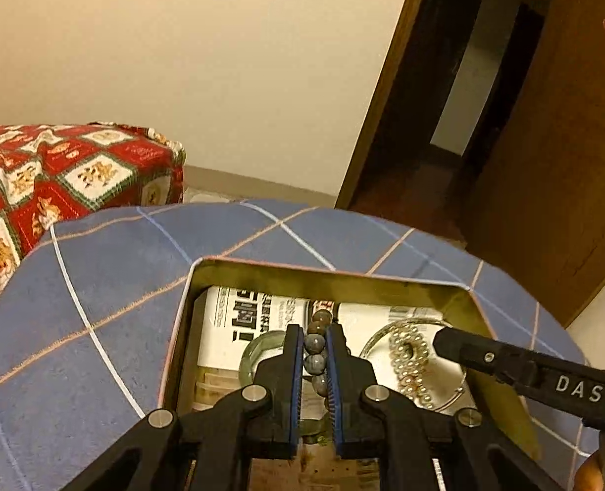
estimated depth of the surface at <239, 149>: 1.286 meters.
distance camera to the surface at <246, 424>: 0.068 meters.
farther-by the surface at <320, 141> vs the surface at <55, 213>: 1.034 meters.
farthest of the surface at <384, 12> and the surface at <507, 399>: The surface at <384, 12>.
the surface at <491, 219> camera depth: 1.401 meters.
